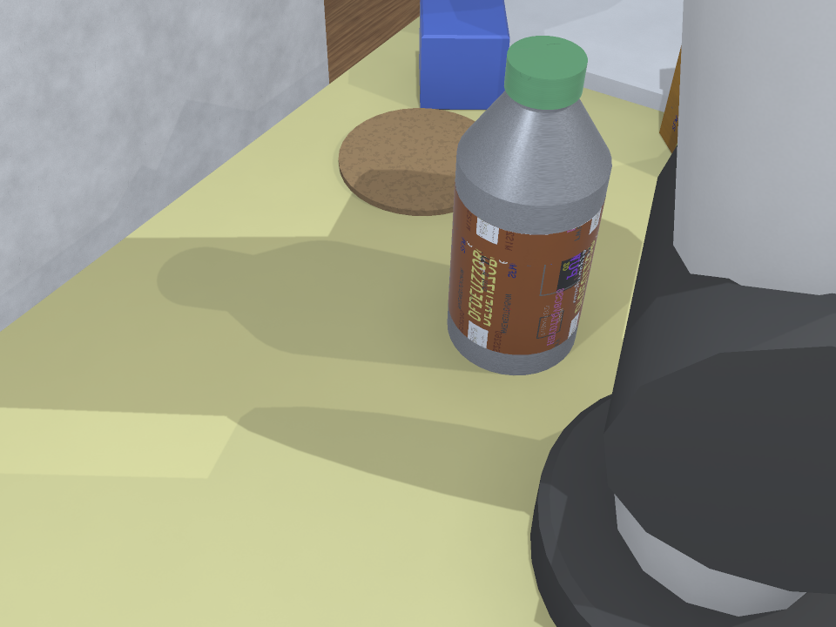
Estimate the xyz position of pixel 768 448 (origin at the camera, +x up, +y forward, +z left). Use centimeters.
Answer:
(-3.3, 22.3, -8.5)

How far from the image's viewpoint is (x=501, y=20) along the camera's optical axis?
547 millimetres

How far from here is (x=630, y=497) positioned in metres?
0.26

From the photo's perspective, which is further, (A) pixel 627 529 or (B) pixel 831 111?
(A) pixel 627 529

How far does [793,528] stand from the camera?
242 mm

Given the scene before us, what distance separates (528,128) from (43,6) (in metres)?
0.57

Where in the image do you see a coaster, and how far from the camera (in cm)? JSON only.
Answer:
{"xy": [405, 160], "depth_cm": 53.1}

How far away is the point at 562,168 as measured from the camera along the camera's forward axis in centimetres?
35.0

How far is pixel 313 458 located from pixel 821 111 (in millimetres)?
272

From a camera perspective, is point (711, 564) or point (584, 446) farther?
point (584, 446)

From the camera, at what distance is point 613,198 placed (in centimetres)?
51.7

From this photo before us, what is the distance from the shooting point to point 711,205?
0.702 ft

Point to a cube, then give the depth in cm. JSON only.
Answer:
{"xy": [461, 53], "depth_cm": 54.2}

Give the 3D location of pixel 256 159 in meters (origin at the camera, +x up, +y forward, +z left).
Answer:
(0.090, 0.536, 0.094)

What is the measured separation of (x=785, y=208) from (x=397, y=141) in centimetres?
36.8

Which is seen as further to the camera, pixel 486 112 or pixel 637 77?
pixel 637 77

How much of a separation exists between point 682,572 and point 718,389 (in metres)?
0.12

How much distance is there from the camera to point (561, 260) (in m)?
0.38

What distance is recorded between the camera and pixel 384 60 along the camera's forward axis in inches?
24.01
